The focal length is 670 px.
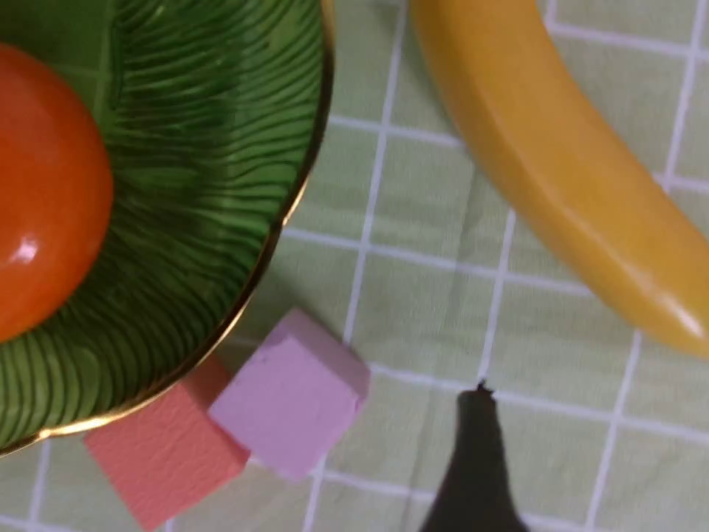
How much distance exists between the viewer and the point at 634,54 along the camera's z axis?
220 millimetres

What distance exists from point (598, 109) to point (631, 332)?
7.5 centimetres

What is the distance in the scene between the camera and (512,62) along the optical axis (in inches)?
7.49

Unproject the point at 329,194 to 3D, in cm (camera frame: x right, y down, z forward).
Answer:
(-0.8, -2.4, 22.8)

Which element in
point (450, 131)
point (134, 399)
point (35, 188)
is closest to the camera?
point (35, 188)

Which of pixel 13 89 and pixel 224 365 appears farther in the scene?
pixel 224 365

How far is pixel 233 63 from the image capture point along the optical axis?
0.223 meters

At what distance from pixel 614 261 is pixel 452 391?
0.231ft

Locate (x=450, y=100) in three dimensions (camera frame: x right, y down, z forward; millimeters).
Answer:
(29, -50, 202)

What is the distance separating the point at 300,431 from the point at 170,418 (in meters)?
0.038

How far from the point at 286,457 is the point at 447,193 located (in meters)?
0.100

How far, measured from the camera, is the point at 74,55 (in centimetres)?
22.9

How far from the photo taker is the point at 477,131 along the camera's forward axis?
0.198 m

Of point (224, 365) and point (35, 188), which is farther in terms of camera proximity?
point (224, 365)

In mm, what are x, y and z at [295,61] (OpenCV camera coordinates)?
(-18, -62, 206)

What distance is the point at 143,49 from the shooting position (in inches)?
8.96

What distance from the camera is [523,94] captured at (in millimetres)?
190

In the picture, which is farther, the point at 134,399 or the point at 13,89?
the point at 134,399

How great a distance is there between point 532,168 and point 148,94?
0.129 m

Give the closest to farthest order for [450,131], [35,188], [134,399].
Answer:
1. [35,188]
2. [134,399]
3. [450,131]

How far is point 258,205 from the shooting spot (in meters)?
0.207

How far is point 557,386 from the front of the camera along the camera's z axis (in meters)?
0.227

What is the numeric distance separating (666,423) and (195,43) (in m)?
0.203
